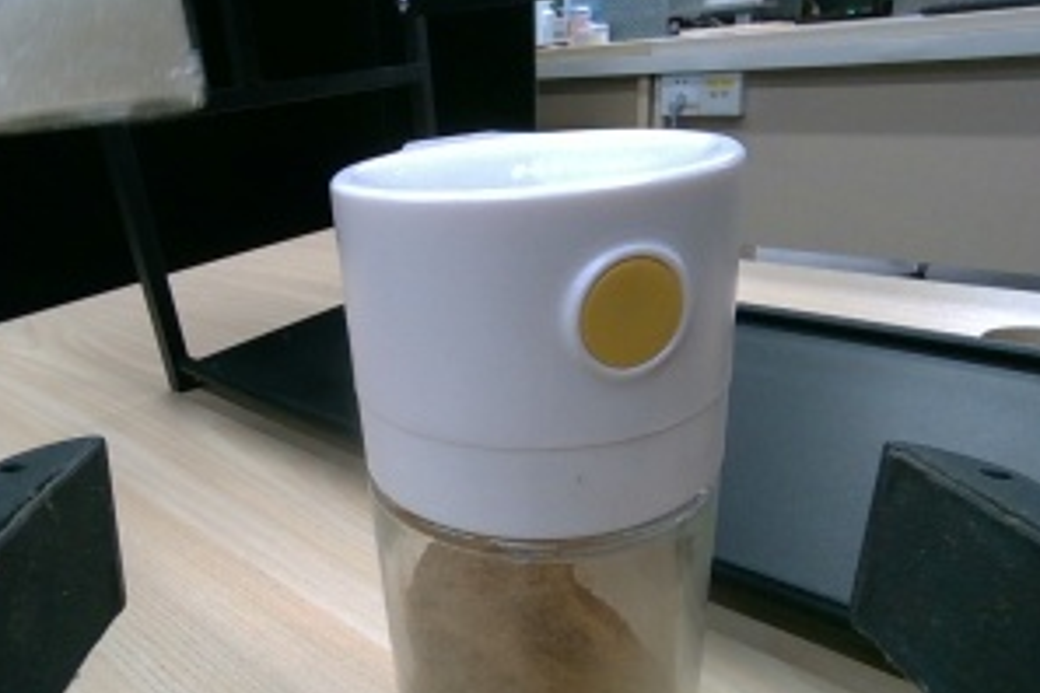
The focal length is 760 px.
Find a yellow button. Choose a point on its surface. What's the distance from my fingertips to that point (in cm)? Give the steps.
Where the fingertips would meet: pixel (472, 453), depth: about 11.2 cm
Yellow button: pixel (632, 313), depth: about 10.3 cm
Ahead = object depth - fingertip depth = 10.3 - 11.2 = -0.9 cm
Right of the fingertips: about 2.1 cm
Down from the fingertips: about -2.0 cm
Distance = sqrt(ahead^2 + right^2 + down^2) = sqrt((-0.9)^2 + 2.1^2 + (-2.0)^2) = 3.0 cm
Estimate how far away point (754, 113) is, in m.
1.545
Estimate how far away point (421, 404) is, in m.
0.114
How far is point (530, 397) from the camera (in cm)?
10.7
